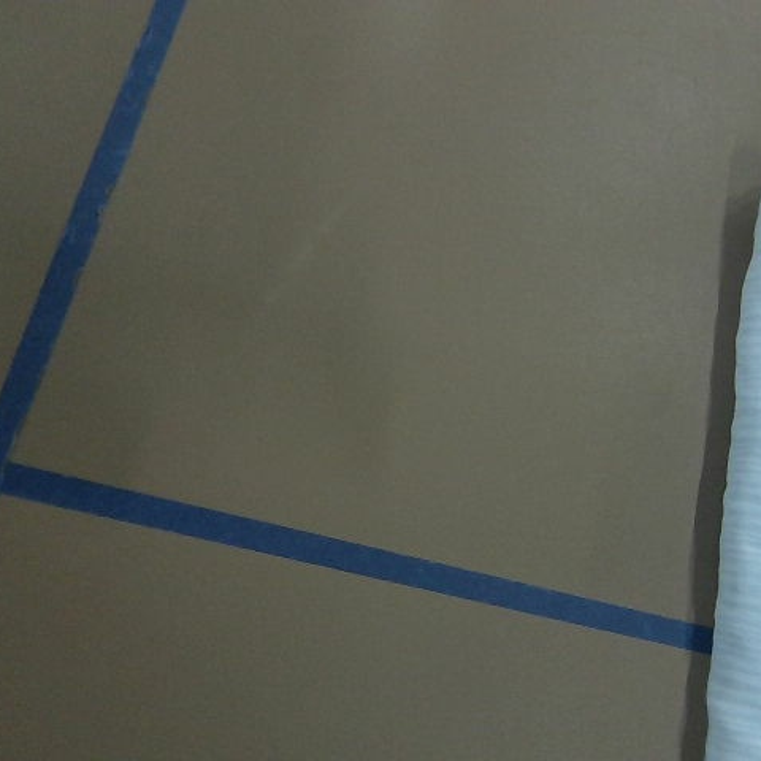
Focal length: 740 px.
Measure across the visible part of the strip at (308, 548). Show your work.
True size ≈ 25.0 cm
Endpoints: (5, 478), (711, 642)
Apparent size = √((711 - 5)² + (642 - 478)²) = 725 px
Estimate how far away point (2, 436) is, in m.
0.228
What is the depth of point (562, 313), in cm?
28.8
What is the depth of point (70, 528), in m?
0.228
